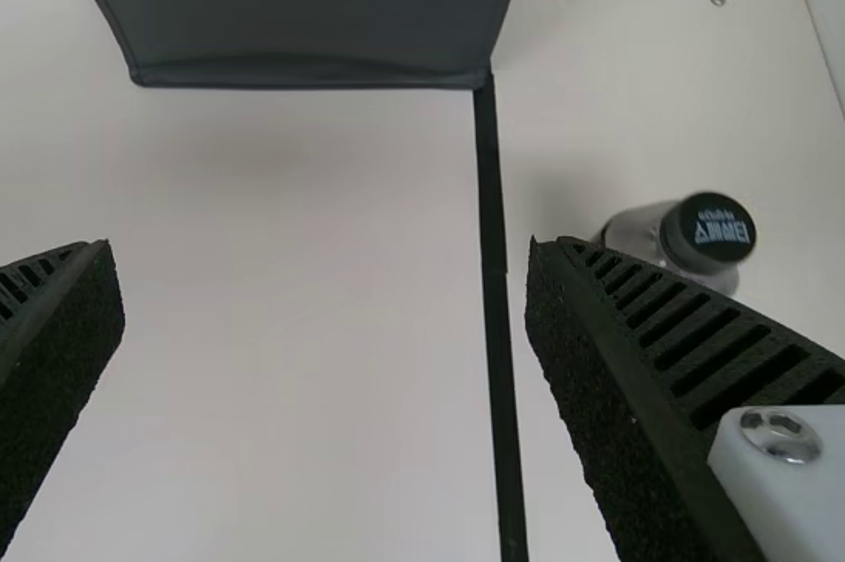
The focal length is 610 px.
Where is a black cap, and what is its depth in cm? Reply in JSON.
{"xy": [708, 232], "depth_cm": 28.9}
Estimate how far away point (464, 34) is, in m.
0.453
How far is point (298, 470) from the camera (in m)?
0.394
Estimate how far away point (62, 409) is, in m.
0.093
